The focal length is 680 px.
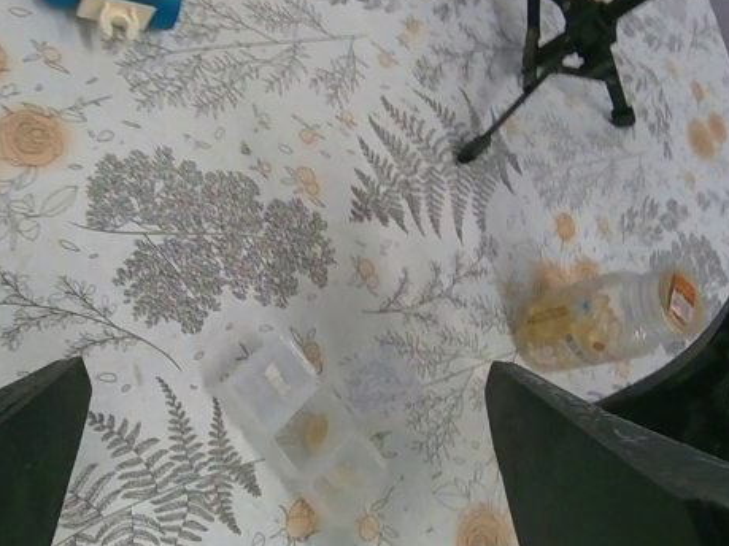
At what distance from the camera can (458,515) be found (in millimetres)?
372

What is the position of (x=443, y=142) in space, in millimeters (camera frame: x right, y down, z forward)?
(49, -83, 443)

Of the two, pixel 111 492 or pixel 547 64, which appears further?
pixel 547 64

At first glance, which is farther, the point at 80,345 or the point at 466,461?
the point at 466,461

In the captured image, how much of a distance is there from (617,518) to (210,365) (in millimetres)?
241

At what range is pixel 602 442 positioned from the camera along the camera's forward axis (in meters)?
0.10

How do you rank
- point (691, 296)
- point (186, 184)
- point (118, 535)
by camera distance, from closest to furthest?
point (118, 535)
point (186, 184)
point (691, 296)

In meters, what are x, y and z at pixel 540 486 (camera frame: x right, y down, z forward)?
(0.030, 0.036, 0.118)

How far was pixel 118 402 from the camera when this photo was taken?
0.28 meters

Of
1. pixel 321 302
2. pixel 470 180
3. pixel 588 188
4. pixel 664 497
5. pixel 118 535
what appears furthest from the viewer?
pixel 588 188

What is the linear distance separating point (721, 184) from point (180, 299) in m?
0.53

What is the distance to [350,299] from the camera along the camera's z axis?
36.6cm

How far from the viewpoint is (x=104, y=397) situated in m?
0.28

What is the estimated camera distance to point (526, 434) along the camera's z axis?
0.13 metres

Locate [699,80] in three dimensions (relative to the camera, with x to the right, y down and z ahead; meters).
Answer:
(0.310, -0.180, 0.673)

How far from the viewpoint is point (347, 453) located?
1.116 ft

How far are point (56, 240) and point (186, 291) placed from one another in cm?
6.2

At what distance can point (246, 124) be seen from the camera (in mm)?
356

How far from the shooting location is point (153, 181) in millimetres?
316

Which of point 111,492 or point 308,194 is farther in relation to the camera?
point 308,194

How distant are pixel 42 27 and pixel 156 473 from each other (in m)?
0.21

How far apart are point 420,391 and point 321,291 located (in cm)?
7.9

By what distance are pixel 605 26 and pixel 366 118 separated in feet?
0.55
